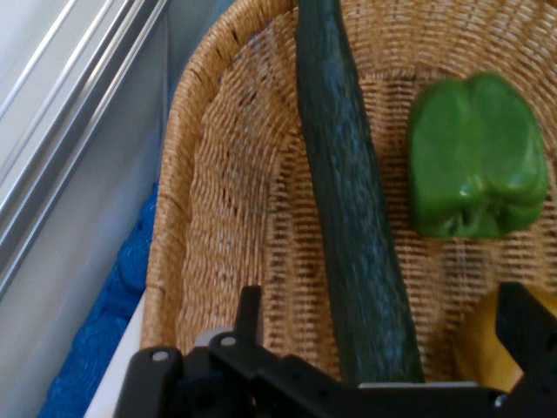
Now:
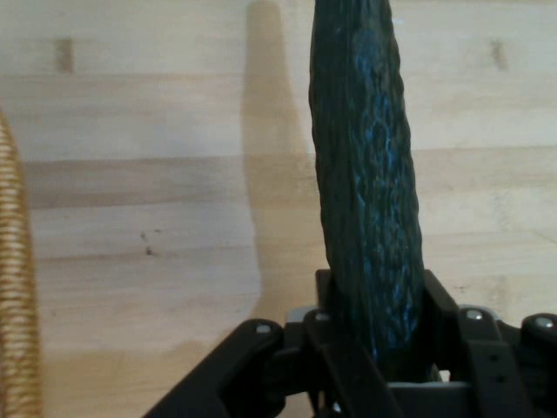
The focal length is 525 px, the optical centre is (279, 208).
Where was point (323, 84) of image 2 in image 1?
moved
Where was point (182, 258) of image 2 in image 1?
out of view
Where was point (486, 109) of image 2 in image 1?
out of view
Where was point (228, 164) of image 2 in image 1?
out of view
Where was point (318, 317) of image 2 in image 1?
on the gripper
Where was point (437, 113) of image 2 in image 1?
out of view
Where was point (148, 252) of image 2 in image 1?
out of view
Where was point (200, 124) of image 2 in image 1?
out of view
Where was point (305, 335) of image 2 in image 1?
on the gripper
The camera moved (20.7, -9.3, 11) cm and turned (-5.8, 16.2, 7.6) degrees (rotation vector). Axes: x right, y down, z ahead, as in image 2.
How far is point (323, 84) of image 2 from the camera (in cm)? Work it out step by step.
Same point in image 1: it moved, so can't triangulate
Depth: about 15.5 cm
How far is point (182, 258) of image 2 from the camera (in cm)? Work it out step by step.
Same point in image 1: out of view, so can't triangulate
Depth: about 25.3 cm
